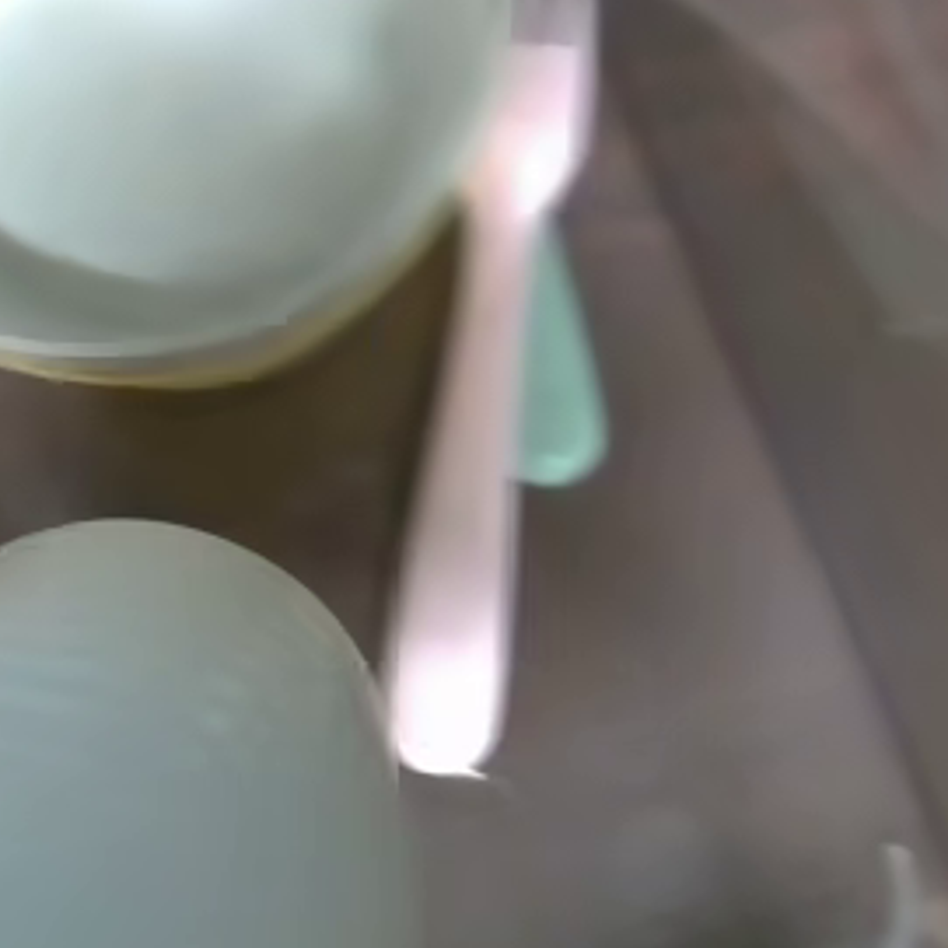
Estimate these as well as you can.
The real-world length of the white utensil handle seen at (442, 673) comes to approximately eleven centimetres.
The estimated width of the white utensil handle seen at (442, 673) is two centimetres.
